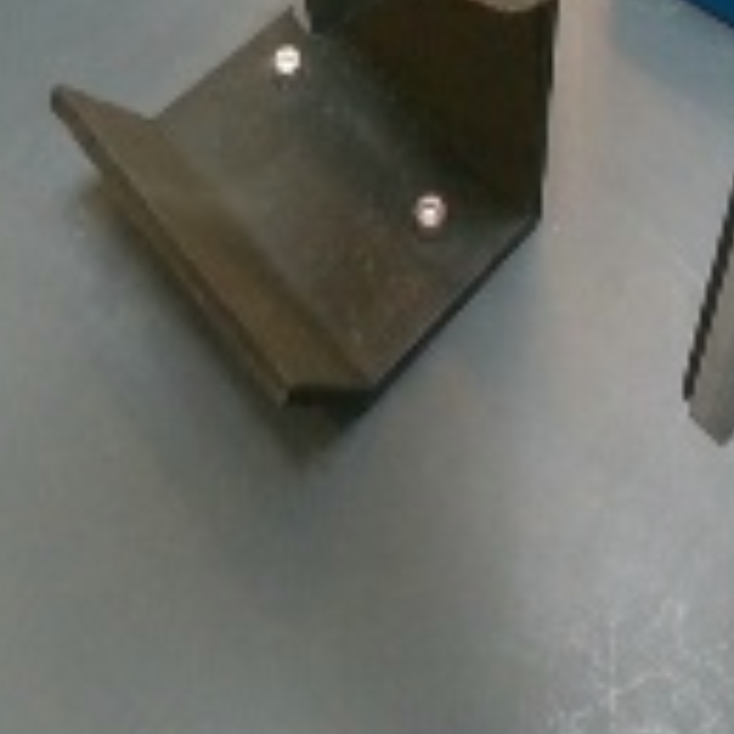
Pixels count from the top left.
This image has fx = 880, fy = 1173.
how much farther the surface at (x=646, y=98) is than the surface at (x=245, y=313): 0.066 metres
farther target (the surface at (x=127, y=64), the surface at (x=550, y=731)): The surface at (x=127, y=64)
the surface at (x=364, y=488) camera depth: 0.263 metres
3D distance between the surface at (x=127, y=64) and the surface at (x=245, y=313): 0.134 metres
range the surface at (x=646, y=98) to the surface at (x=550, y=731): 0.180 metres
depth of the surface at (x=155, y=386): 0.285 metres
